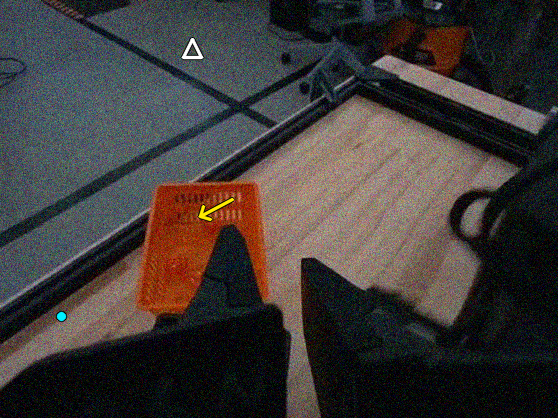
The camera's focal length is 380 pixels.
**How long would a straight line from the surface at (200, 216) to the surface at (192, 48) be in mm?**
2632

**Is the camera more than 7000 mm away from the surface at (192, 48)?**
No.

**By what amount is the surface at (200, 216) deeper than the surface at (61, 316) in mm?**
79

